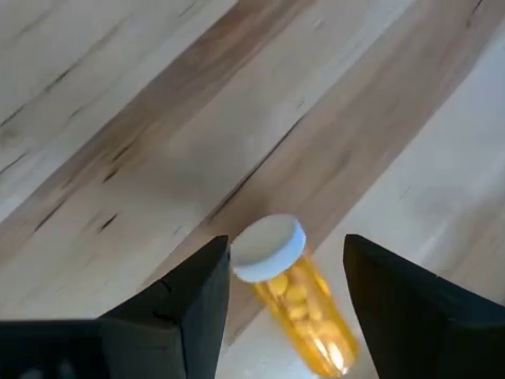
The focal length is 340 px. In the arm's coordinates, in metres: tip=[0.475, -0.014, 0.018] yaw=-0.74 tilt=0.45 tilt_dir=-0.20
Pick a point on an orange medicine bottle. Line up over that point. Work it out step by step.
Orange medicine bottle: at (273, 264)
Where the gripper would land: (293, 247)
Offset right in the picture ≈ -0.008 m
Offset up in the picture ≈ -0.005 m
Picture right, in the arm's axes = (cos(yaw), sin(yaw)) = (cos(-0.74), sin(-0.74)) = (0.738, -0.674)
Picture up, in the arm's axes = (-sin(yaw), cos(yaw)) = (0.674, 0.738)
Move = offset right × picture right + offset up × picture up = -0.008 × (0.738, -0.674) + (-0.005) × (0.674, 0.738) = (-0.009, 0.002) m
Target = tip + move = (0.475, -0.014) + (-0.009, 0.002) = (0.466, -0.012) m
Length of the move = √((-0.009)² + 0.002²) = 0.009 m
Lined up to begin with (within 0.02 m)? 0.009 < 0.02, so yes
